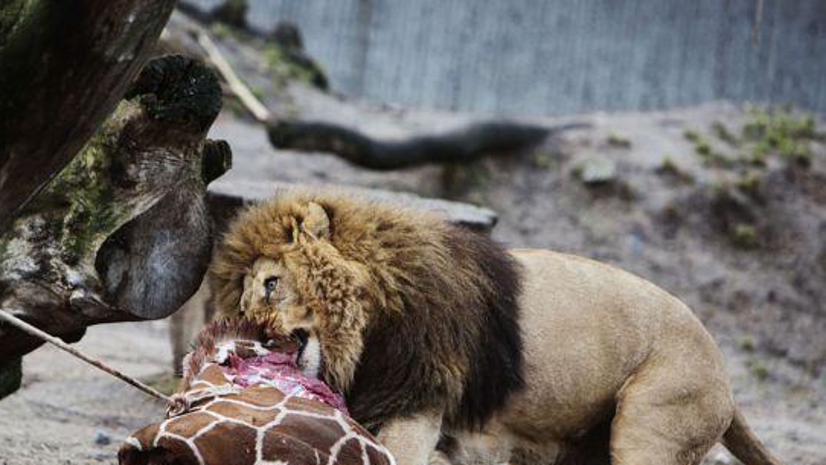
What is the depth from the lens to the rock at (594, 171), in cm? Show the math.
Opposite edges: (571, 169), (617, 169)
True size across the view ≈ 43.8 cm
Size in pixels = 617 − 571 = 46 px
Focal length ≈ 2660 px
Distance = focal length × true size ÷ size in pixels = 2660 × 43.8 ÷ 46 = 2532.8 cm
